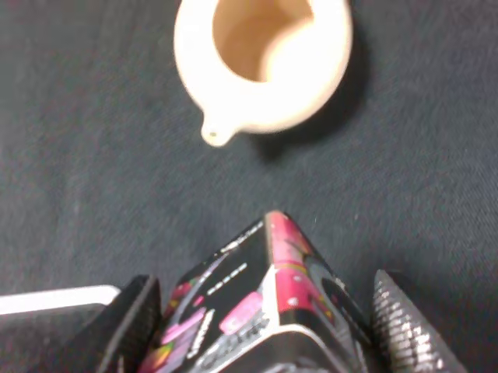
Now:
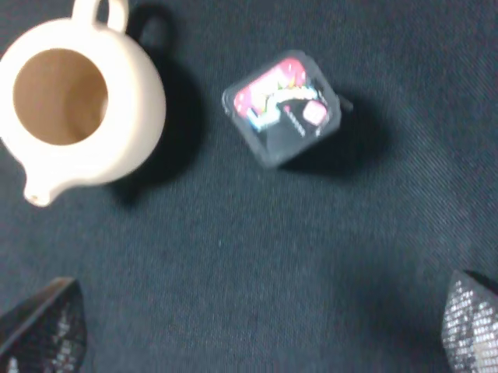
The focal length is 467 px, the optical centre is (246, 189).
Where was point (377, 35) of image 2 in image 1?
out of view
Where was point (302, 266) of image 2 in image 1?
[440, 252]
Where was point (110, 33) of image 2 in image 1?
out of view
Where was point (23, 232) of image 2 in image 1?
[155, 172]
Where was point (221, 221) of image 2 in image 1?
[363, 193]
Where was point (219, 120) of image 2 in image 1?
[381, 86]
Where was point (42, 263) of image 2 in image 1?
[170, 206]
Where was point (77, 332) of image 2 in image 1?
on the gripper
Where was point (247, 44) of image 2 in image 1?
[427, 9]
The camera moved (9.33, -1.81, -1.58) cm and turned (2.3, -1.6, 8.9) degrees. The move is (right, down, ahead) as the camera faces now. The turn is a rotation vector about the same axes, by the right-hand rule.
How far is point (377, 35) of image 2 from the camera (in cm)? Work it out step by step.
In image 1: out of view, so can't triangulate
Depth by eye ≈ 28.2 cm
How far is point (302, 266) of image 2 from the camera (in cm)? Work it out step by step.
In image 1: (440, 252)
Lens distortion: small
Without the rotation = (440, 252) rotated by (-2.3, 1.6, -8.9) degrees = (465, 240)
Shift in x = 465 - 302 = 163 px
Pixels from centre = 465 - 246 = 219 px
Depth = (focal length × move right - pixels from centre × move ahead) / shift = (467 × 9.33 - 219 × (-1.58)) / 163 = (4357.11 - (-346.02)) / 163 = 4703.13 / 163 = 28.9 cm
